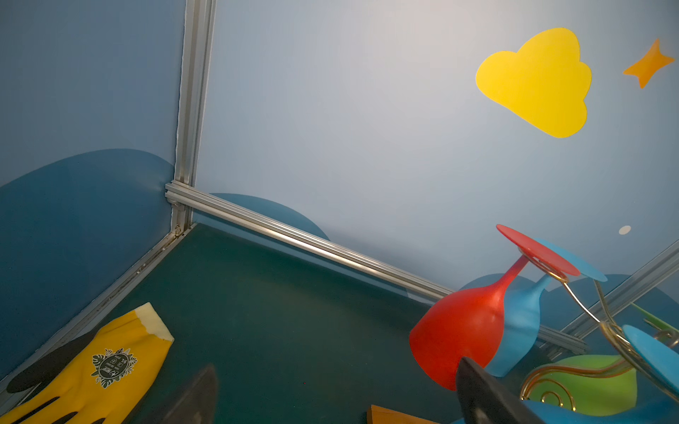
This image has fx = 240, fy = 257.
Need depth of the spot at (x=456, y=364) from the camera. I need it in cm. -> Estimated at 27 centimetres.
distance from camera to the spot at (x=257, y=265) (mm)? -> The spot at (x=257, y=265) sits about 532 millimetres away.
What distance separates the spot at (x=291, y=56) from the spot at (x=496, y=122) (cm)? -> I get 41 centimetres.
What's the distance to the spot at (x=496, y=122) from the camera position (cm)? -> It's 47 centimetres away.
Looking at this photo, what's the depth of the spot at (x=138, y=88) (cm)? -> 36 centimetres.
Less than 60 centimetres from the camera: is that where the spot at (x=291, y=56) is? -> yes
